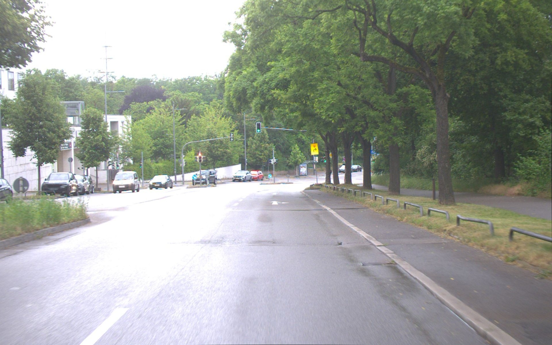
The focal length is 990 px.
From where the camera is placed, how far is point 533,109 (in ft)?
122

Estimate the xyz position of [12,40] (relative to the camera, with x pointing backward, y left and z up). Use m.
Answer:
(-18.03, 4.79, 2.33)

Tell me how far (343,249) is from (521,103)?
21974 millimetres

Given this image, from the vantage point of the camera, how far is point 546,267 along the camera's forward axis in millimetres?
12287

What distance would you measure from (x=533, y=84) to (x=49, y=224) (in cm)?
2385

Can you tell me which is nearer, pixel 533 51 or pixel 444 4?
pixel 444 4

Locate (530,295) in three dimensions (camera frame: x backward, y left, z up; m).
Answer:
(-10.85, -2.82, -1.38)

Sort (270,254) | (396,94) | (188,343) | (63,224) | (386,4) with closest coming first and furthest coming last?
1. (188,343)
2. (270,254)
3. (63,224)
4. (386,4)
5. (396,94)

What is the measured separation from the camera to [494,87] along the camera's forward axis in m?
37.8

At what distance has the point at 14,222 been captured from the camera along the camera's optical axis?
64.3ft

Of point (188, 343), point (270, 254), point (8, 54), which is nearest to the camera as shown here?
point (188, 343)

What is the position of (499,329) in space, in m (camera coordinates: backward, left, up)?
(-8.56, -1.96, -1.39)

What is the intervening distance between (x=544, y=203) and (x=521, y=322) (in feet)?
72.5

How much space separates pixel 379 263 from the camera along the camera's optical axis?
15.2 metres

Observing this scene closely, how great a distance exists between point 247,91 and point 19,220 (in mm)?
24408

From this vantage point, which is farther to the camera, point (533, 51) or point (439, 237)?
point (533, 51)

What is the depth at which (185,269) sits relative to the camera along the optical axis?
14130mm

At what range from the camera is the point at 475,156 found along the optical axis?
48.3 metres

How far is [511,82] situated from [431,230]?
25357mm

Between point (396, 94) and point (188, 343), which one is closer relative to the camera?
point (188, 343)

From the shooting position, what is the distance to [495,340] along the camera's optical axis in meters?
8.21

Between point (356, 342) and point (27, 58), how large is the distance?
1239cm

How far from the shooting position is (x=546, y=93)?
39.0 m
